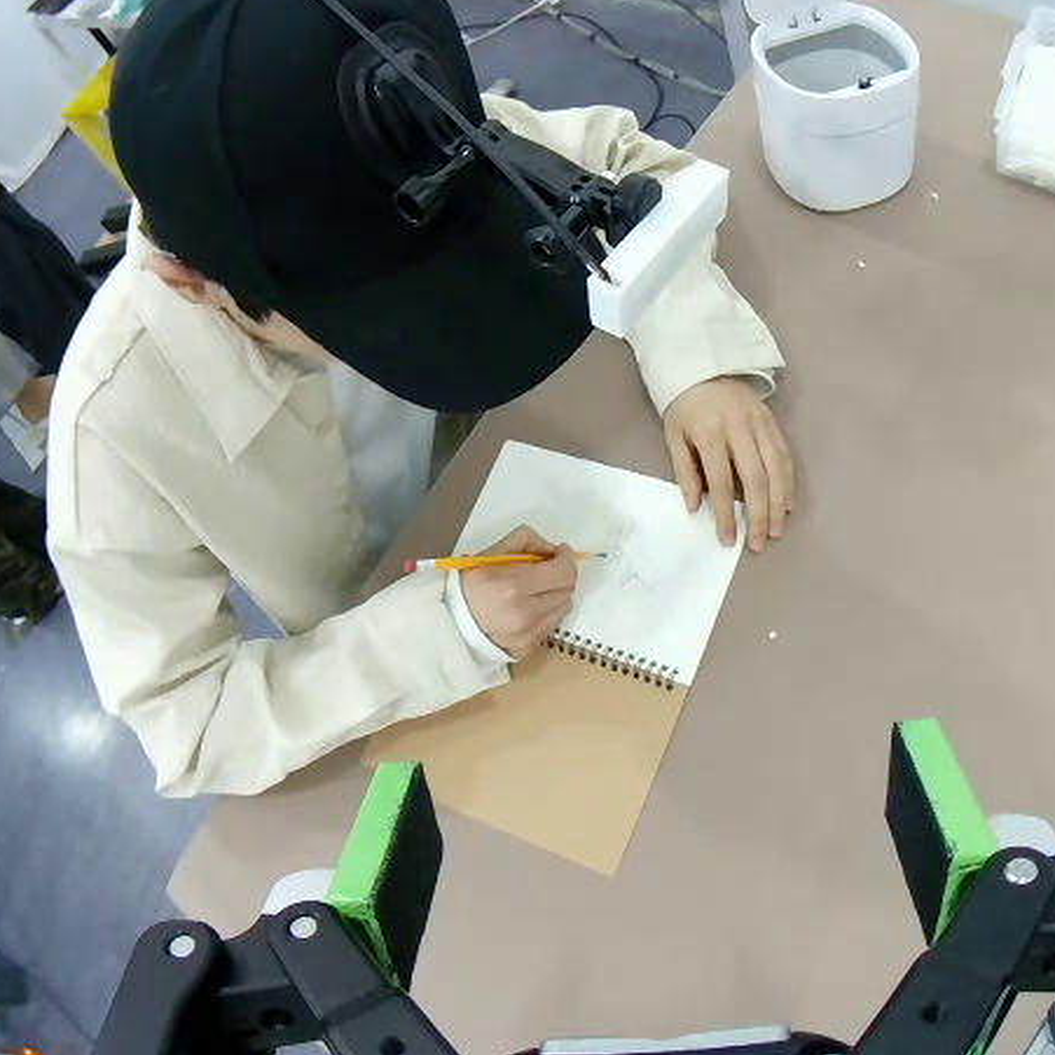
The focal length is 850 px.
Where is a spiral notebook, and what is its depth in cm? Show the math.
Pixel: (609, 637)
Endpoints: (486, 822), (637, 474)
Size in the image = sqrt((637 - 486)^2 + (822 - 474)^2) = 379 px
Physical size: about 27.9 cm
Distance from the camera = focal length * physical size / size in the image = 850 * 27.9 / 379 = 62.6 cm
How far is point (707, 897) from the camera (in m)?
0.51
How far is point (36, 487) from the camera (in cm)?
205.8
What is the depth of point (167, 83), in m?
0.27
